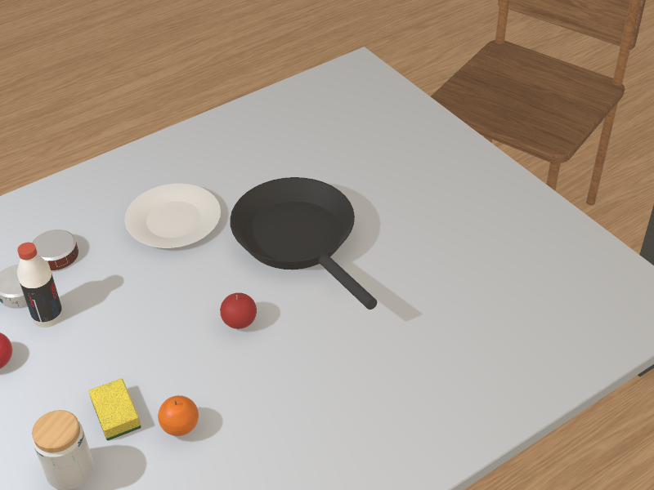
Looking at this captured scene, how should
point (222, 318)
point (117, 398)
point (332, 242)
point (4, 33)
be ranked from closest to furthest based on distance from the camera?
1. point (117, 398)
2. point (222, 318)
3. point (332, 242)
4. point (4, 33)

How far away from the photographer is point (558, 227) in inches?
77.29

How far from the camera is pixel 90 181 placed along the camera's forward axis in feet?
6.844

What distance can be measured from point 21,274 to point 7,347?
12.6 cm

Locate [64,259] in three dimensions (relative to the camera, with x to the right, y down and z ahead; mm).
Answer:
(-495, 27, 1887)

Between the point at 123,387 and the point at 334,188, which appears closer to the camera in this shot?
the point at 123,387

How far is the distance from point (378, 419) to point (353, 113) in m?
0.831

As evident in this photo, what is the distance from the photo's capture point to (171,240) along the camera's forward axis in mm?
1942

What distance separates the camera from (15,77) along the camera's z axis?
374.0 centimetres

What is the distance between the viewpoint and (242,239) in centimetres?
192.7

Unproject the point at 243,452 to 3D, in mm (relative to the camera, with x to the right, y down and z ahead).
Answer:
(-134, 332, 1603)

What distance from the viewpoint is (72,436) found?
1.492m

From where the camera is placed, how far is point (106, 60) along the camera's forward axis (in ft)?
12.501

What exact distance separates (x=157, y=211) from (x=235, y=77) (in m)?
1.797

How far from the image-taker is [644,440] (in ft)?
8.352

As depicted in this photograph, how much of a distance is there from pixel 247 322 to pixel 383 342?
242 millimetres

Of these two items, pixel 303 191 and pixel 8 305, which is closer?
pixel 8 305
